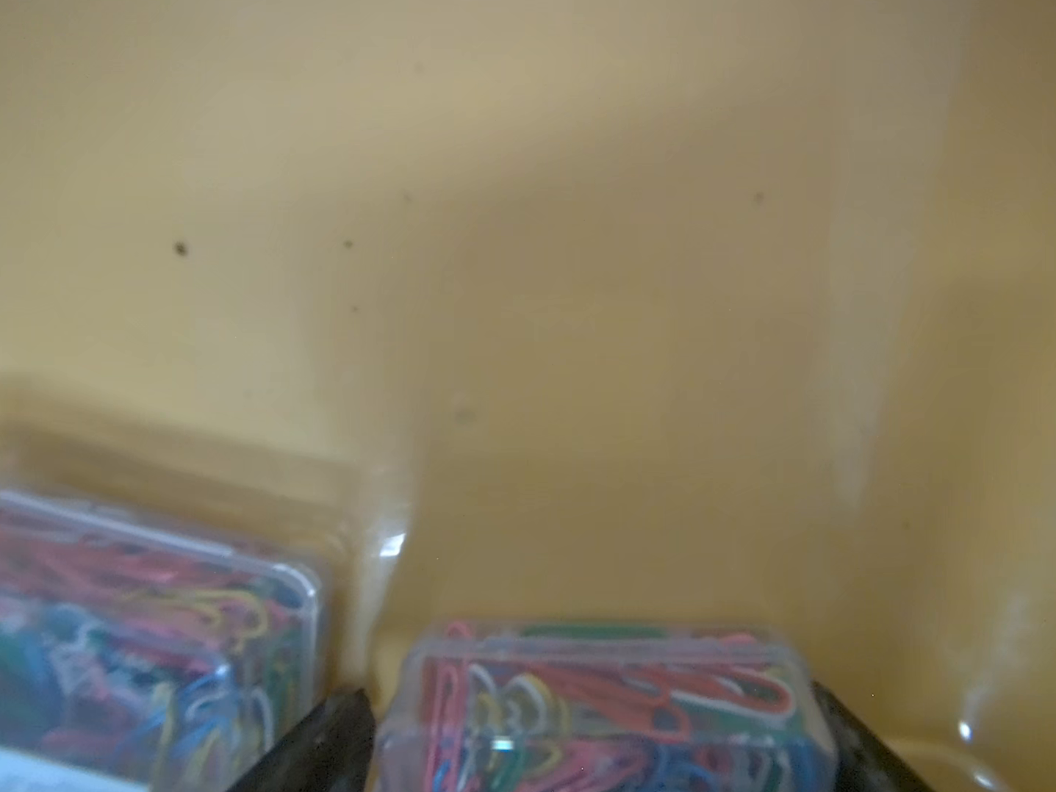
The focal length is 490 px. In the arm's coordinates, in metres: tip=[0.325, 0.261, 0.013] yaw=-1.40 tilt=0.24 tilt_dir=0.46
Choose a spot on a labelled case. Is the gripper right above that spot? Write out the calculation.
Labelled case: pixel (107, 639)
Where the gripper would land: (584, 701)
Error right in the picture ≈ -0.073 m
Error up in the picture ≈ 0.024 m
Picture right, in the arm's axes = (cos(yaw), sin(yaw)) = (cos(-1.40), sin(-1.40)) = (0.170, -0.985)
Picture up, in the arm's axes = (-sin(yaw), cos(yaw)) = (0.985, 0.170)
Move = error right * picture right + error up * picture up = -0.073 * (0.170, -0.985) + 0.024 * (0.985, 0.170) = (0.011, 0.076) m
Target = tip + move = (0.325, 0.261) + (0.011, 0.076) = (0.336, 0.337) m
Distance to move = sqrt(0.011^2 + 0.076^2) = 0.077 m
Lined up (within 0.02 m)? 0.077 >= 0.02, so no
